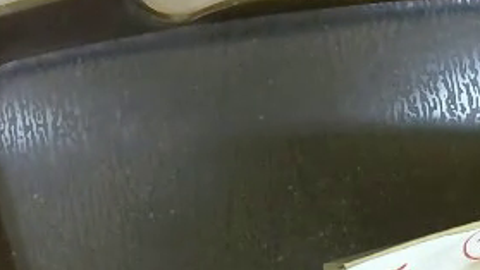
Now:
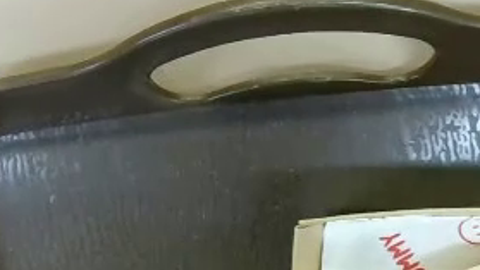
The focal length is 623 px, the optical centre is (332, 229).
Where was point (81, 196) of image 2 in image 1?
[78, 116]
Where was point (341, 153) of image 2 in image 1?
[317, 66]
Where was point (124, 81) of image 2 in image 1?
[117, 1]
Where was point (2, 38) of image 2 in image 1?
out of view
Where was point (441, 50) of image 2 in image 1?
out of view
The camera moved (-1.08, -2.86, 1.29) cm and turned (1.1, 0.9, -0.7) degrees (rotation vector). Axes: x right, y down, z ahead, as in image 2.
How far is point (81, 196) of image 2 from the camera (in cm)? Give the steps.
Match in image 1: (78, 116)
Lens distortion: too large to triangulate
Estimated depth ≈ 20.8 cm
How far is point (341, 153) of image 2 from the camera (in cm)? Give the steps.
Match in image 1: (317, 66)
Lens distortion: small
Corrected for the turn = (317, 66) rotated by (-1.1, -0.9, 0.7) degrees = (309, 78)
Disparity in y = 78 - 153 = -75 px
Pixels from centre = 78 - 229 = -151 px
Depth = (focal length * move down - pixels from centre * move ahead) / disparity = (623 * (-2.86) - (-151) * 1.29) / (-75) = (-1781.78 - (-194.79)) / (-75) = -1586.99 / (-75) = 21.2 cm
